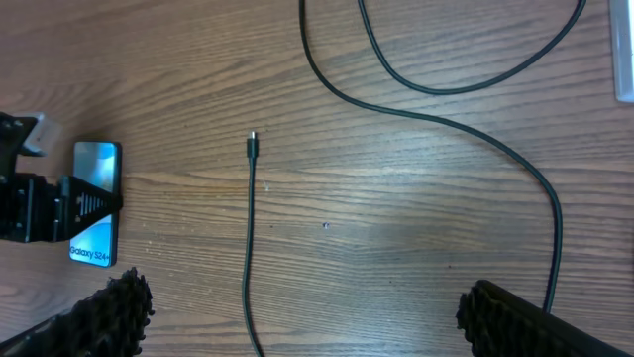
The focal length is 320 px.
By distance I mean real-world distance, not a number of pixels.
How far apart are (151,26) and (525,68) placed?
1.328ft

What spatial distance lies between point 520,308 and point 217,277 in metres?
0.33

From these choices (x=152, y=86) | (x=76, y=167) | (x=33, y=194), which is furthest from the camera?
(x=76, y=167)

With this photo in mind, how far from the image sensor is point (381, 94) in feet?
0.98

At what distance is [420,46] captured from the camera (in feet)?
0.95

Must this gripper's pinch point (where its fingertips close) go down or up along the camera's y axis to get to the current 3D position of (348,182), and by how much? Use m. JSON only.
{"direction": "up", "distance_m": 0.029}

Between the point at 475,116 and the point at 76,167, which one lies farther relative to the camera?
the point at 76,167

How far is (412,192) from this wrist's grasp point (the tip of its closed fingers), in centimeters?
21.6

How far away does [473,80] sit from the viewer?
275 millimetres

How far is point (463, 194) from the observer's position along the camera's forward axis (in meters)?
0.28

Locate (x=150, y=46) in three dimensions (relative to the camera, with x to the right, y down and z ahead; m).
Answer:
(-0.200, -0.159, 0.388)

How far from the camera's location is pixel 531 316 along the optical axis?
7.1 centimetres

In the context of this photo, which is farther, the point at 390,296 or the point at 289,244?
the point at 289,244

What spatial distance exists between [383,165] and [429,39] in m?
0.12

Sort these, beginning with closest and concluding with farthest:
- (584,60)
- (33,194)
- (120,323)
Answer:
1. (120,323)
2. (584,60)
3. (33,194)

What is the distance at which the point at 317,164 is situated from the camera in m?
0.32

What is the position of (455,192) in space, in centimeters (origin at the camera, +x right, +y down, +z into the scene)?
(12.3, 1.4, 27.9)

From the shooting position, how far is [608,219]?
0.801ft

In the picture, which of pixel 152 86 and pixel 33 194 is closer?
pixel 33 194

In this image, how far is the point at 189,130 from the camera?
36.9 centimetres

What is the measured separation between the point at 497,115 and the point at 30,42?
61.0 cm

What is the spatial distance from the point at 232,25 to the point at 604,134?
35.7 cm

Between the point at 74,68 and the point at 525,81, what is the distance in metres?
0.53

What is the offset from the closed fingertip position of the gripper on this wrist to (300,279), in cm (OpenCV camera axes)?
(-1.4, 6.8, 23.0)

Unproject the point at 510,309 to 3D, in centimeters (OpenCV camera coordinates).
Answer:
(4.7, 3.2, 7.7)

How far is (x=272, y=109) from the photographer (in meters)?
0.34

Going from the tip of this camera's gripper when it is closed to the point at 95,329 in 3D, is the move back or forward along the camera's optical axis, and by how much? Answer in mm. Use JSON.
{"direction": "back", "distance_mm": 25}
